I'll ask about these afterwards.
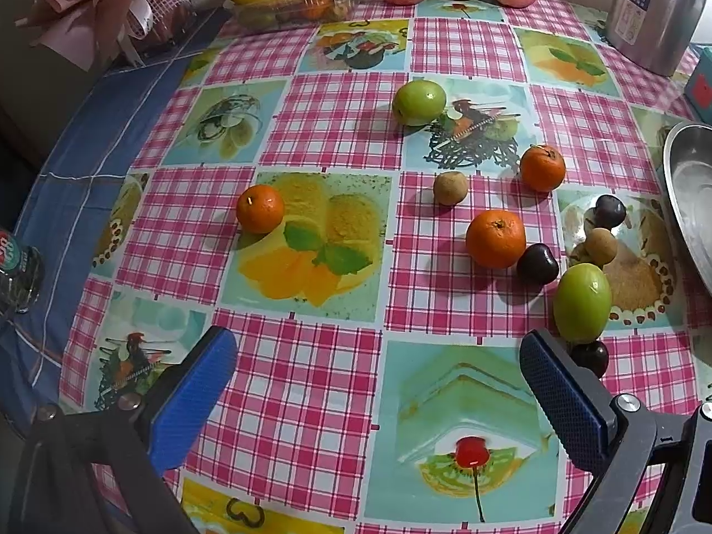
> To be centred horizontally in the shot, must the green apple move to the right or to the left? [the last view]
Left.
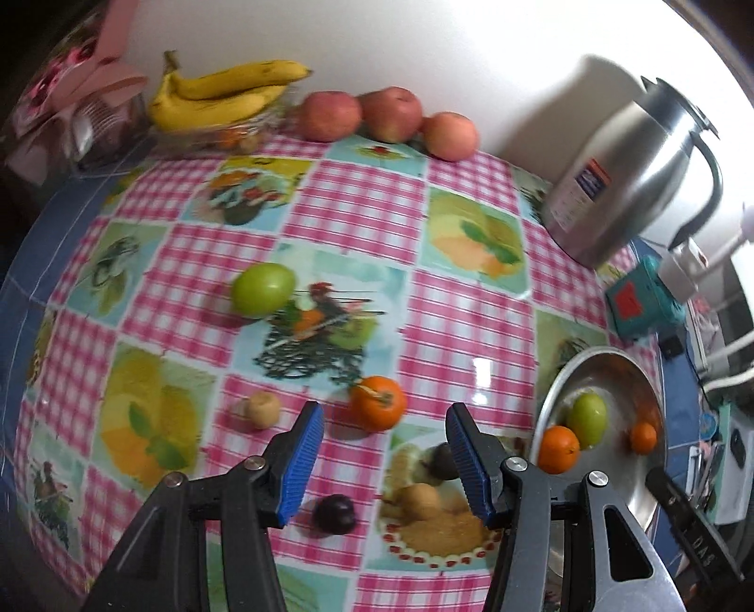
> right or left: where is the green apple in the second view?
Left.
